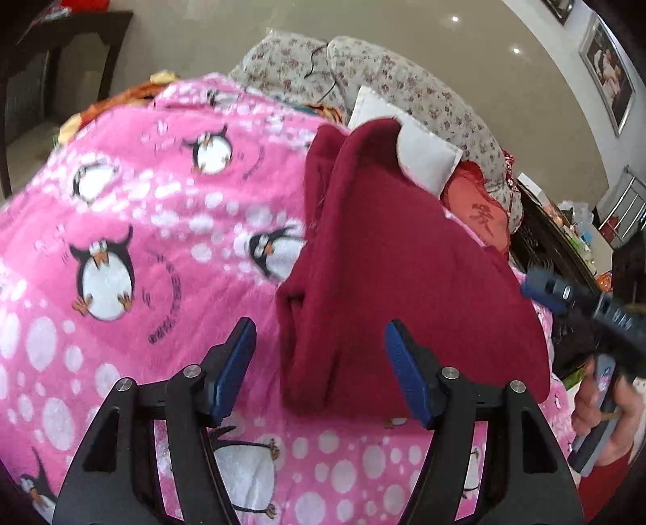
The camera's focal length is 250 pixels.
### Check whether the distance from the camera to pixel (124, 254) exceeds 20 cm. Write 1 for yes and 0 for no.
0

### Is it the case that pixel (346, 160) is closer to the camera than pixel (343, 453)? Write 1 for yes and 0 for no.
0

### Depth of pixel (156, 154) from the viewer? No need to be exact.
around 16 cm

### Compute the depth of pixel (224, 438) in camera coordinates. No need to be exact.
around 9 cm

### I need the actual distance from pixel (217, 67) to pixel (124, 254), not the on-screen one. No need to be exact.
around 120 cm

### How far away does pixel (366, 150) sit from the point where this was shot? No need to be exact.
around 18 cm

